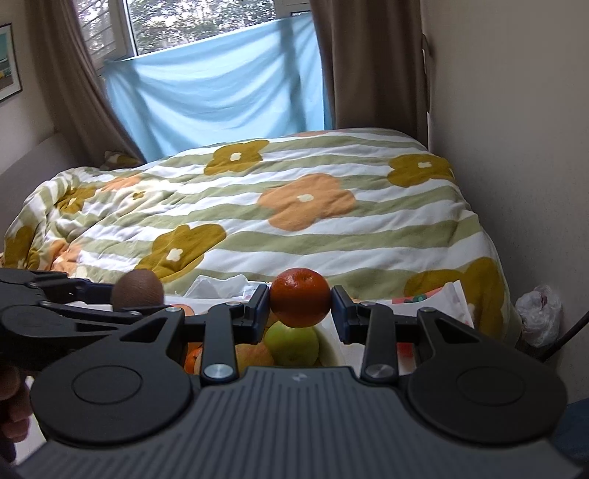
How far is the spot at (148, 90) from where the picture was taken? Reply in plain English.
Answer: The spot at (148, 90) is at a depth of 131 cm.
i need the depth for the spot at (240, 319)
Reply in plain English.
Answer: Measured from the camera, the spot at (240, 319) is 10 cm away.
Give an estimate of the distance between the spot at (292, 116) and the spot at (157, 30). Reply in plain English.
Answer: Measured in 3D, the distance from the spot at (292, 116) to the spot at (157, 30) is 97 cm.
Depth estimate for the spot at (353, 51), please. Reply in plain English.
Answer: The distance from the camera to the spot at (353, 51) is 105 cm.
